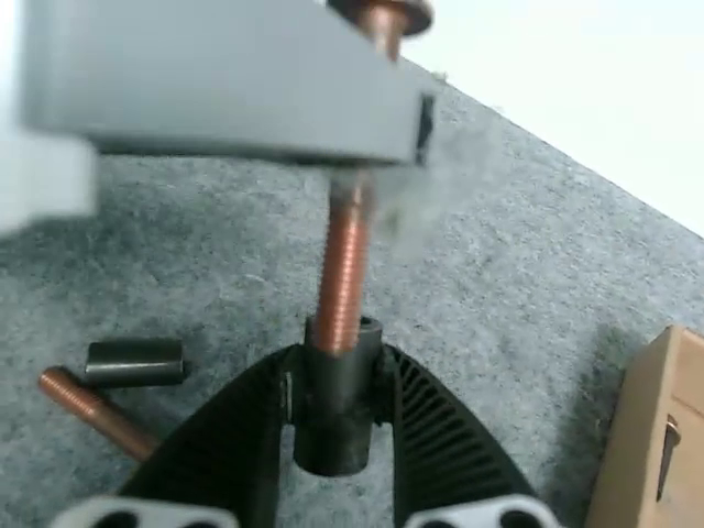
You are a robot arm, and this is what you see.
- in the picture how much farther away the spot at pixel (672, 328) is than the black sleeve located at (332, 422)
- 13.4 cm
- in the picture how much farther away the spot at pixel (446, 336) is than the spare bolt located at (94, 413)
- 7.7 cm
- in the picture how much farther away the spare sleeve located at (135, 361) is than the spot at pixel (507, 483)
- 10.7 cm
